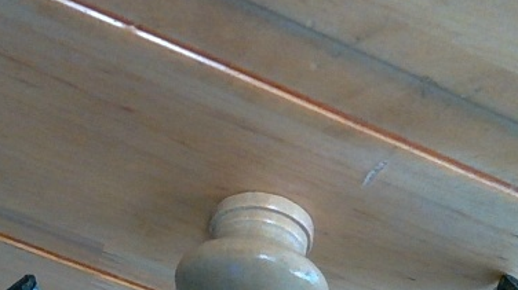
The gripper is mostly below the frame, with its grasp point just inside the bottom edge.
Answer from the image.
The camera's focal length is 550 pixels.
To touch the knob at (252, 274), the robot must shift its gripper 0.1 inches to the left, 0.6 inches up and 0.5 inches back.
